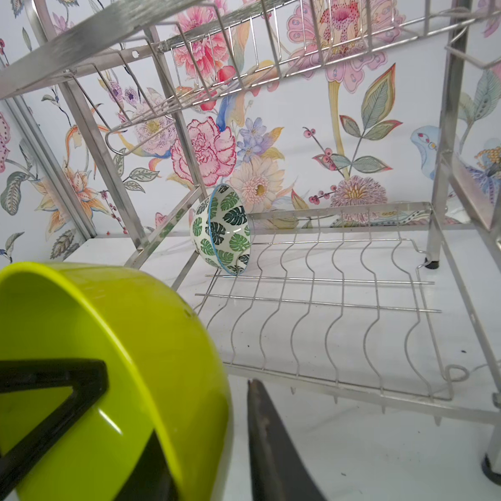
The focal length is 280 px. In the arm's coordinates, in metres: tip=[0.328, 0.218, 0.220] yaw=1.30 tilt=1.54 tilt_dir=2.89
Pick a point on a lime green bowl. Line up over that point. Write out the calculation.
Lime green bowl: at (126, 321)
Going straight down, the gripper lands at: (212, 396)
Gap right in the picture ~ -0.010 m
Gap up in the picture ~ -0.006 m, after correcting for the viewing angle (in raw pixels, the point is above the landing spot)
Picture right, in the arm's axes = (cos(yaw), sin(yaw)) = (cos(1.30), sin(1.30)) = (0.267, 0.964)
Picture up, in the arm's axes = (-sin(yaw), cos(yaw)) = (-0.964, 0.267)
Move = gap right * picture right + gap up * picture up = -0.010 * (0.267, 0.964) + (-0.006) * (-0.964, 0.267) = (0.003, -0.011) m
New position = tip + move = (0.328, 0.218) + (0.003, -0.011) = (0.331, 0.207) m
Length of the move = sqrt(0.003**2 + (-0.011)**2) = 0.011 m
Lined up already (within 0.02 m)? 0.011 < 0.02, so yes
